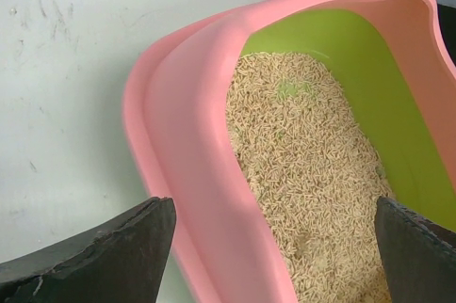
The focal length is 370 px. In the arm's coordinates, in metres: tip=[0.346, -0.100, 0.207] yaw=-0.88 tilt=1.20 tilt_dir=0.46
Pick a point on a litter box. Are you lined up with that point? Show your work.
Litter box: at (375, 33)
Where the gripper would land if it went straight down: (213, 218)
Gap right in the picture ≈ 0.163 m
Gap up in the picture ≈ 0.187 m
Picture right, in the arm's axes = (cos(yaw), sin(yaw)) = (cos(-0.88), sin(-0.88)) = (0.637, -0.771)
Picture up, in the arm's axes = (-sin(yaw), cos(yaw)) = (0.771, 0.637)
Move = gap right × picture right + gap up × picture up = 0.163 × (0.637, -0.771) + 0.187 × (0.771, 0.637) = (0.248, -0.007) m
New position = tip + move = (0.346, -0.100) + (0.248, -0.007) = (0.594, -0.107) m
Distance to move = √(0.248² + (-0.007)²) = 0.248 m
Lined up (within 0.02 m)? 0.248 ≥ 0.02, so no
